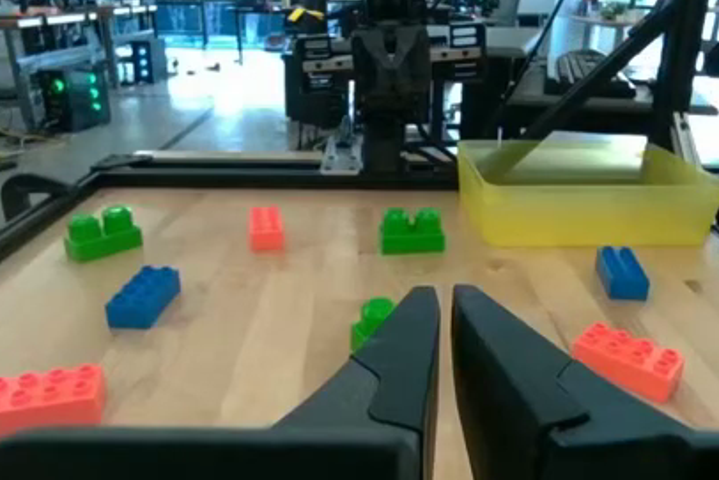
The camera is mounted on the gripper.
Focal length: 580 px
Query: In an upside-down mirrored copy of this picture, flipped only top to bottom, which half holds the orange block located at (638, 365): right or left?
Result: right
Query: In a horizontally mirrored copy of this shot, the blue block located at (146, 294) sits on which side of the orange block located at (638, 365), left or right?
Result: right
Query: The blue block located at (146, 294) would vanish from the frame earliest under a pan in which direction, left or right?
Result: right
